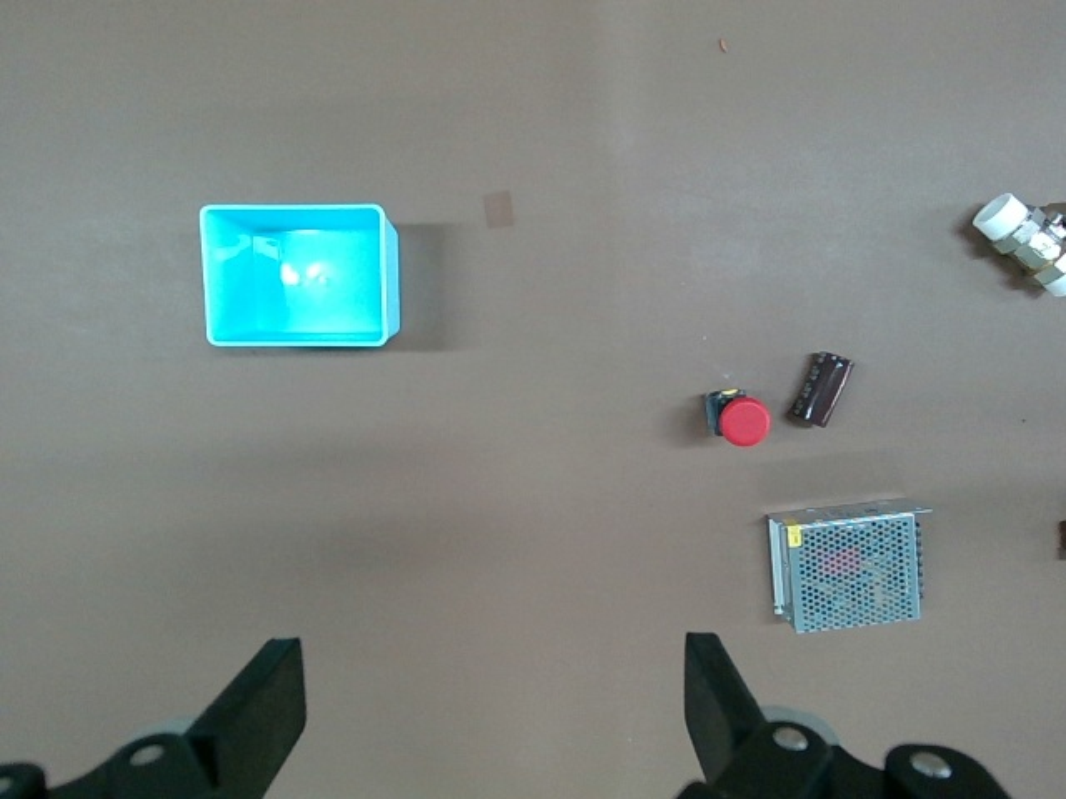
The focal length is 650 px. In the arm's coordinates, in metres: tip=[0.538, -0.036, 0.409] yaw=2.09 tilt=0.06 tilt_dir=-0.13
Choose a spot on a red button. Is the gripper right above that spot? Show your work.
Red button: at (745, 416)
Going straight down, the gripper lands at: (544, 411)
Gap right in the image ≈ 0.158 m
Gap up in the image ≈ 0.004 m
Image right, in the arm's axes = (cos(yaw), sin(yaw)) = (cos(2.09), sin(2.09)) = (-0.496, 0.868)
Image up, in the arm's axes = (-sin(yaw), cos(yaw)) = (-0.868, -0.496)
Move = gap right × image right + gap up × image up = 0.158 × (-0.496, 0.868) + 0.004 × (-0.868, -0.496) = (-0.082, 0.135) m
Target = tip + move = (0.538, -0.036) + (-0.082, 0.135) = (0.456, 0.099) m
Distance to move = √((-0.082)² + 0.135²) = 0.158 m
Lined up (within 0.02 m)? 0.158 ≥ 0.02, so no
